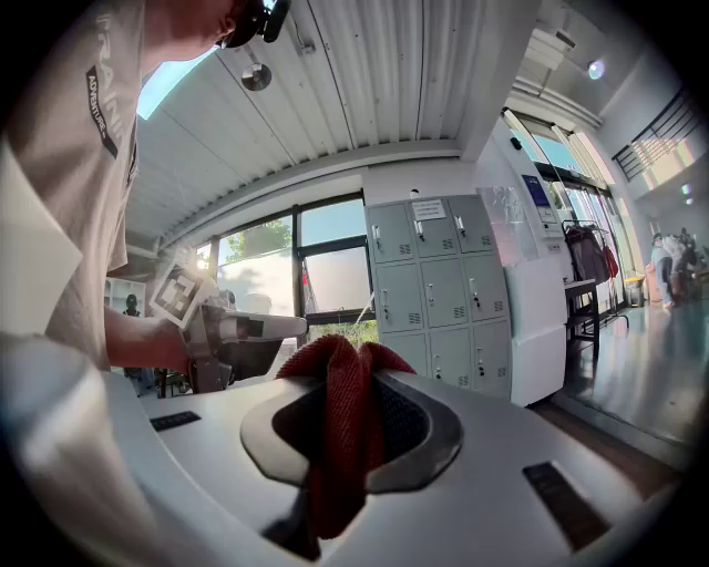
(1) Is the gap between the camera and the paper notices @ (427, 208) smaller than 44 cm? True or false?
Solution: false
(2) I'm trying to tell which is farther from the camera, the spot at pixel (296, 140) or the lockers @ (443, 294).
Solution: spot at pixel (296, 140)
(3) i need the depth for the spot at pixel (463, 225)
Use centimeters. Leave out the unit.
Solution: 101.3
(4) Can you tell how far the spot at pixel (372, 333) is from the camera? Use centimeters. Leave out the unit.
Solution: 175.0
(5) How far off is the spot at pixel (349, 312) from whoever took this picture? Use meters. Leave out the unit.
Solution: 1.816
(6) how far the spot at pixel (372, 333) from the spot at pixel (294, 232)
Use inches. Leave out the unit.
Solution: 63.1
